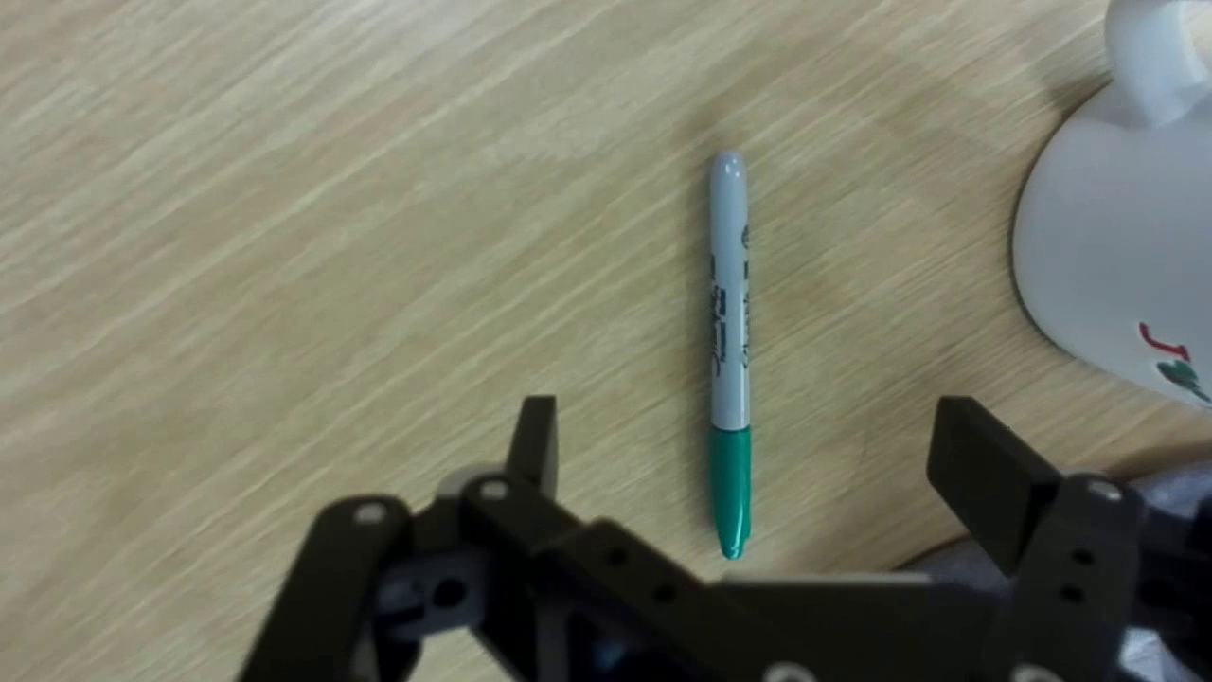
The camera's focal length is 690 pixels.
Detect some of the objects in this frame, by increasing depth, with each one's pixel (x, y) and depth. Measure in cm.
1. white ceramic mug: [1113, 234], 18.2 cm
2. green marker pen: [730, 437], 22.0 cm
3. gray cloth: [1179, 491], 23.0 cm

